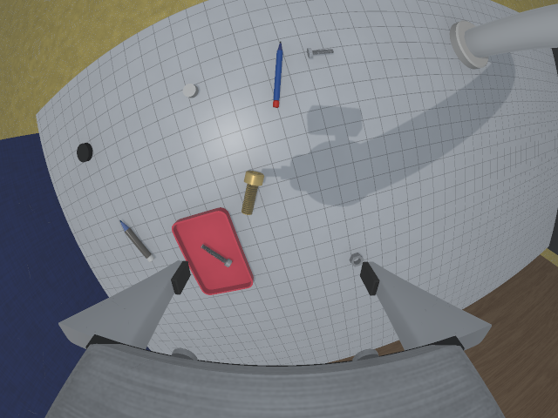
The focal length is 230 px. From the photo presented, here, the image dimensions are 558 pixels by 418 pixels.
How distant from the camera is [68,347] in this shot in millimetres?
293

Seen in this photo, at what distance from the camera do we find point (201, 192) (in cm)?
31.2

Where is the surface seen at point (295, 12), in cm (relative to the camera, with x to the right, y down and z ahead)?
(2.2, -26.5, 23.0)

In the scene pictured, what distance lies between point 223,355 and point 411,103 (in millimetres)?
604

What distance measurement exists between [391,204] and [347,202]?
75mm

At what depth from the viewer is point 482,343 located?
35.7 centimetres

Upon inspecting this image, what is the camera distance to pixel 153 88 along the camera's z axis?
0.258 m

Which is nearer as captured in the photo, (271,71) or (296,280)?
(271,71)

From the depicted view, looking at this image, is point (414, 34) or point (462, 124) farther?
point (462, 124)

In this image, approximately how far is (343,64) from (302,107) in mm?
86

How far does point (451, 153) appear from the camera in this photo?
0.299 m

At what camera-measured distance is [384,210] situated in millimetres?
329

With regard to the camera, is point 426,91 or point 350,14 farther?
point 426,91

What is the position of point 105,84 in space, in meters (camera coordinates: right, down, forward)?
(-0.267, -0.192, 0.248)

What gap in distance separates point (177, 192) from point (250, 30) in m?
0.249

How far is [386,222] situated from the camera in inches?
13.22

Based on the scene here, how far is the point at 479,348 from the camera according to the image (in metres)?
0.350
